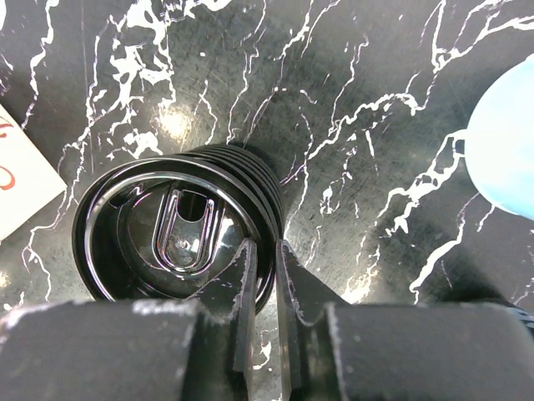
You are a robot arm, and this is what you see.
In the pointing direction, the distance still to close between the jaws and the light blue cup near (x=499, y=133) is 69 millimetres.
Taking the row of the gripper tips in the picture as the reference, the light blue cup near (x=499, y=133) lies above it.
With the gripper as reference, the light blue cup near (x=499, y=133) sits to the right.
